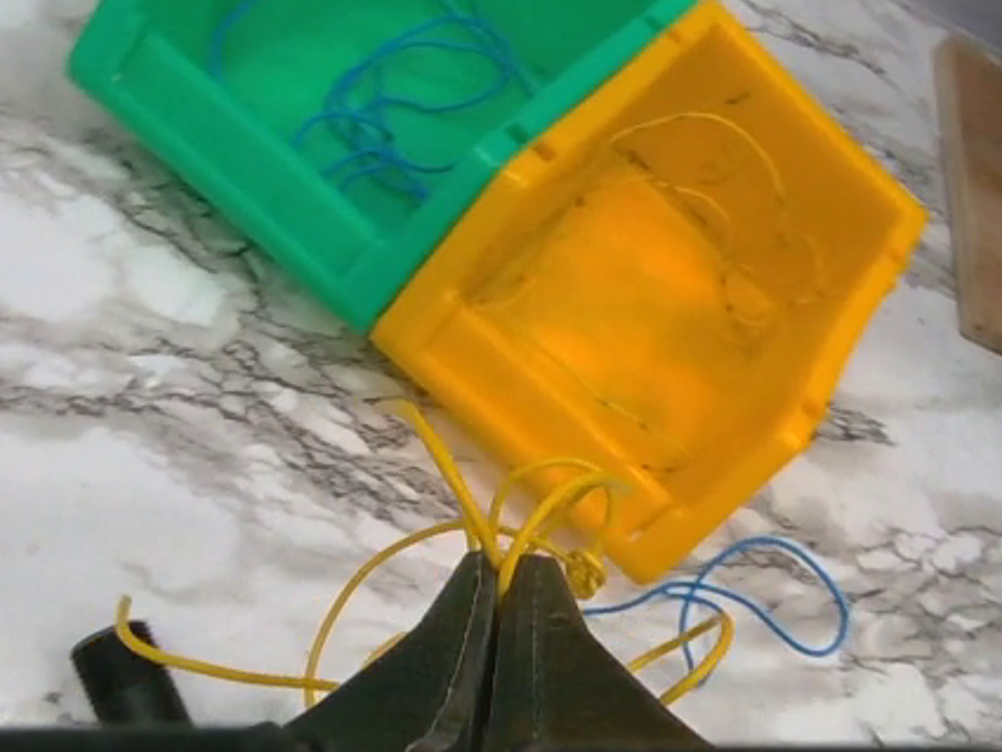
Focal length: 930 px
gripper aperture needed for the yellow bin @ (649, 305) (cm)? Just the number.
Answer: 12.0
Give me the range from the camera to the yellow bin @ (649, 305). [cm] Just the number.
Answer: 37.5
